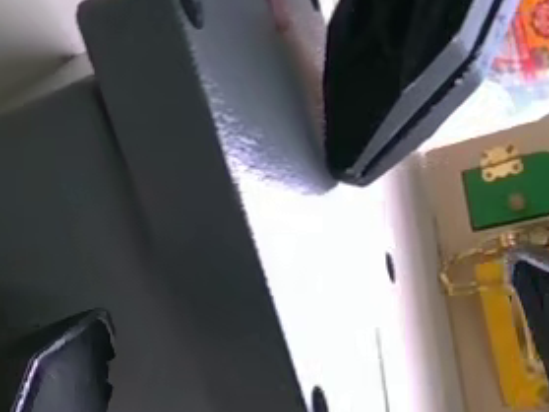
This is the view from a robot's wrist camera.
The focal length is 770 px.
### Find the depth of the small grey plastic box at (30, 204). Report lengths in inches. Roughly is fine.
4

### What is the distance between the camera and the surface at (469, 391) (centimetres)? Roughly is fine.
48

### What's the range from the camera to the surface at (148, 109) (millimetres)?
102

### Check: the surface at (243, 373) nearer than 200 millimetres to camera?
Yep.

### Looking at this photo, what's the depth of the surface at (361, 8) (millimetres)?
136

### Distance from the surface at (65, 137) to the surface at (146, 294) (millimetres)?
25

